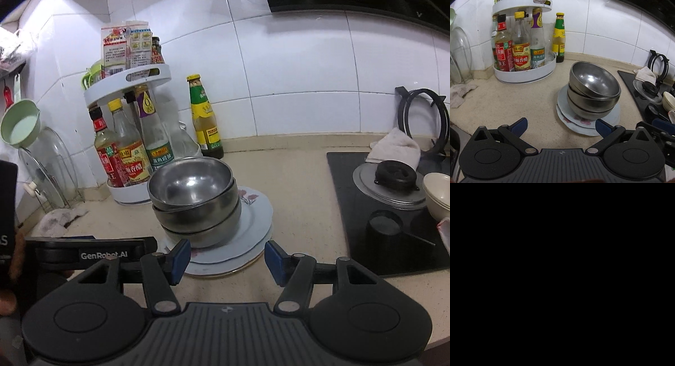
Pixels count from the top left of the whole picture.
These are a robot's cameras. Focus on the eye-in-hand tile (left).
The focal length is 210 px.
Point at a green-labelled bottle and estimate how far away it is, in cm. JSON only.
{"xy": [207, 121], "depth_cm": 57.6}
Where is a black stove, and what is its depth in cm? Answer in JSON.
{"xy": [365, 225], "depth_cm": 27.6}
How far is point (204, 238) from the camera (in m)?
0.256
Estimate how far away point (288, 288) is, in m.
0.066
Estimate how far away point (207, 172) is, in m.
0.302
